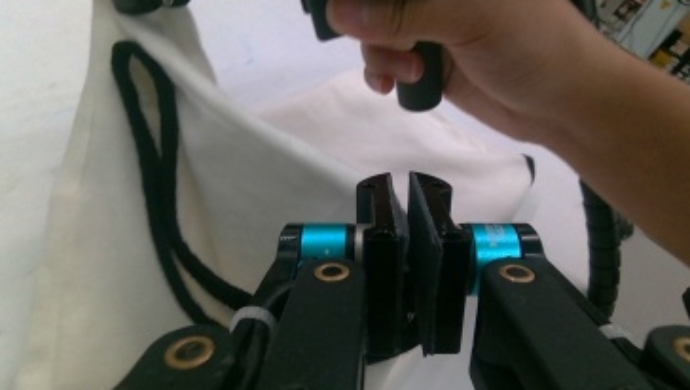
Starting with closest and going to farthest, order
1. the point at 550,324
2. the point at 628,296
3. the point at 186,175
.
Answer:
1. the point at 550,324
2. the point at 186,175
3. the point at 628,296

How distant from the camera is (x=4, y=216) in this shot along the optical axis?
0.183 meters

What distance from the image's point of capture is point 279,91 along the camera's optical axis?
322 millimetres

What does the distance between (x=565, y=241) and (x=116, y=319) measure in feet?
1.002

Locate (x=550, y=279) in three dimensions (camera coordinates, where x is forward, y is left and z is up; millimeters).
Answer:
(70, -36, -15)

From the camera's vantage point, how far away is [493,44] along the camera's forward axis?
5.87 inches

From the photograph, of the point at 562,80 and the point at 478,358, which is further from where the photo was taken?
the point at 562,80

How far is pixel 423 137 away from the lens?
0.350m

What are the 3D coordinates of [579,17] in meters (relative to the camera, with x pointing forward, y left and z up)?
(0.152, -0.089, 0.067)

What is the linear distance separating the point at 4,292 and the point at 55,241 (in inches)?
0.99

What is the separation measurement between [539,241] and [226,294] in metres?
0.143

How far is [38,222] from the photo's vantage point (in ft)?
0.610

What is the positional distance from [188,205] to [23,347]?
80mm

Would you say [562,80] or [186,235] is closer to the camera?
[562,80]

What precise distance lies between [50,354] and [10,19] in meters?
0.233

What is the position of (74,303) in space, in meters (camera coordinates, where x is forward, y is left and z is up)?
(0.165, 0.106, -0.043)

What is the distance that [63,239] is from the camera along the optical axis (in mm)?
177

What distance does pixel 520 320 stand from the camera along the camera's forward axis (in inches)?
2.38

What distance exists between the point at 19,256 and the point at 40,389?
0.058 metres

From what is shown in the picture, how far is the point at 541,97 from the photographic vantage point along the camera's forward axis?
16.3 cm

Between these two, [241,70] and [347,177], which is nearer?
[347,177]

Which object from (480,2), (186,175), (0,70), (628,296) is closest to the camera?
(480,2)

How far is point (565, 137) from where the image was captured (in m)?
0.178
